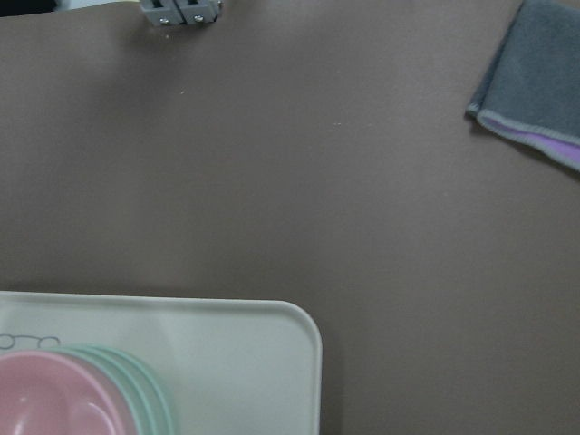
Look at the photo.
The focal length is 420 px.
point (137, 133) z distance from camera: 15.0 inches
additional distance point (215, 115) beyond point (529, 379): 3.0 inches
distance between point (215, 115) and point (335, 118): 4.2 inches
Euclidean point (529, 379)–point (269, 309): 7.6 inches
estimated depth of point (264, 205): 13.8 inches
